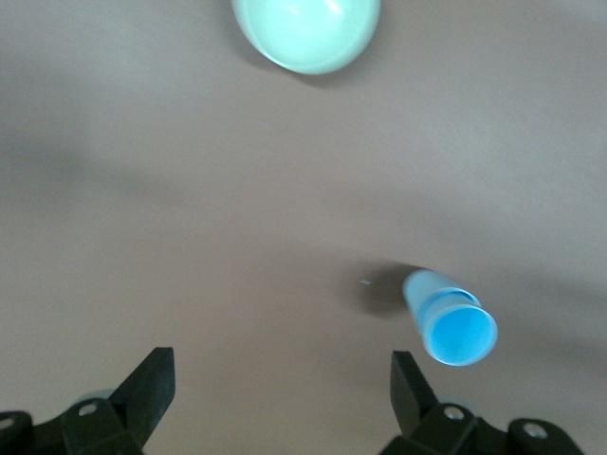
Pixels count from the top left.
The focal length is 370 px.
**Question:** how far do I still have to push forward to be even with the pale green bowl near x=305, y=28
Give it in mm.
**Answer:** 257

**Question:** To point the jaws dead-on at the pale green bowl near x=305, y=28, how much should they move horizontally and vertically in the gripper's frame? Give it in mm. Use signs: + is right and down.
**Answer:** (9, -261)

